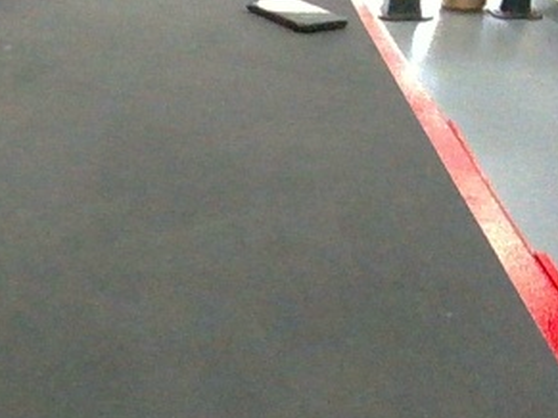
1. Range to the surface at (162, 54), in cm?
99.4 centimetres, roughly.
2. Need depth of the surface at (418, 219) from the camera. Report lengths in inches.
24.9 inches, roughly.
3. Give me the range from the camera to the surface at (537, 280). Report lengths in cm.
Maybe 56.1 centimetres.
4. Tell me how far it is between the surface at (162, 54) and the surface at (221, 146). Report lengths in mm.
Around 302 millimetres.
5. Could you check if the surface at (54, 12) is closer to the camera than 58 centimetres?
nope
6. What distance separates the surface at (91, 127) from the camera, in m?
The surface at (91, 127) sits about 0.771 metres away.
